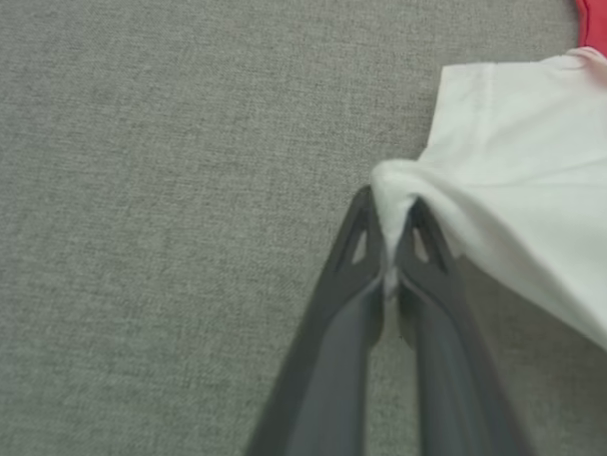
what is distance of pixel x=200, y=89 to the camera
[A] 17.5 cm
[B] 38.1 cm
[A] 17.5 cm

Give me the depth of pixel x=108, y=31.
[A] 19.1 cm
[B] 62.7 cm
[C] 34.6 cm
[A] 19.1 cm

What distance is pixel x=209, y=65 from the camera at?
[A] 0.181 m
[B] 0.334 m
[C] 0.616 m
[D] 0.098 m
[A] 0.181 m

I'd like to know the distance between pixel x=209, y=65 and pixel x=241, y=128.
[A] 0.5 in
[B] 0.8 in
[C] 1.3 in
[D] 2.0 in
[C] 1.3 in

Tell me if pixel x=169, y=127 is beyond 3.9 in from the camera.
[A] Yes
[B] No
[A] Yes

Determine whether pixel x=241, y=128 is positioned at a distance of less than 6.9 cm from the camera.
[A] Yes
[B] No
[B] No

